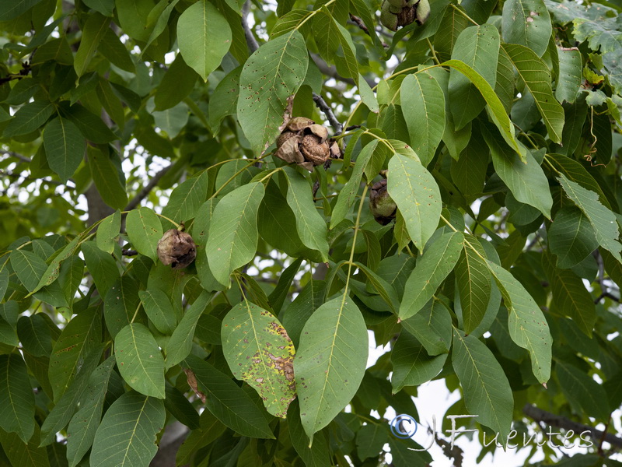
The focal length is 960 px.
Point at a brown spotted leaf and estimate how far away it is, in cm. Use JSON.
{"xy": [270, 87], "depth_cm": 99.3}
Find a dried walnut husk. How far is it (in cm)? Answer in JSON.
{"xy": [305, 144], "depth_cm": 98.4}
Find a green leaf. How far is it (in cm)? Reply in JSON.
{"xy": [330, 362], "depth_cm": 88.8}
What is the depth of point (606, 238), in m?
1.05
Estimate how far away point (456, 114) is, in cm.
103.9
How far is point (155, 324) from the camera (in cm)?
102.9
